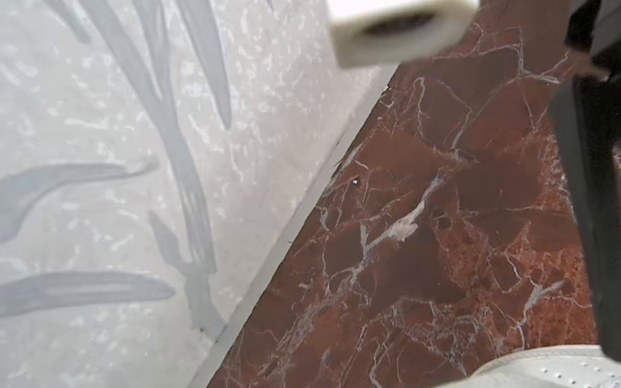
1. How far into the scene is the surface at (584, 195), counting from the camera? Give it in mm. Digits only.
114
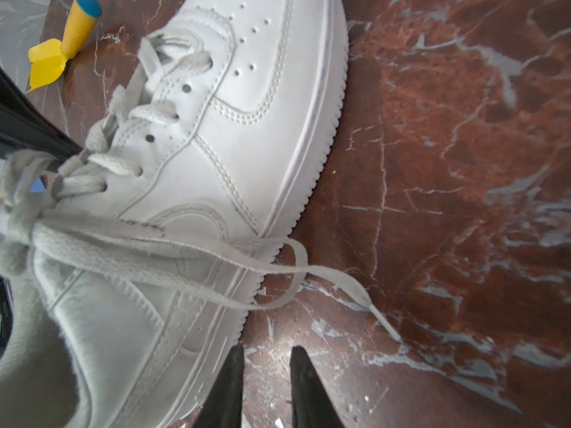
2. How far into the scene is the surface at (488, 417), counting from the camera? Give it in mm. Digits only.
104
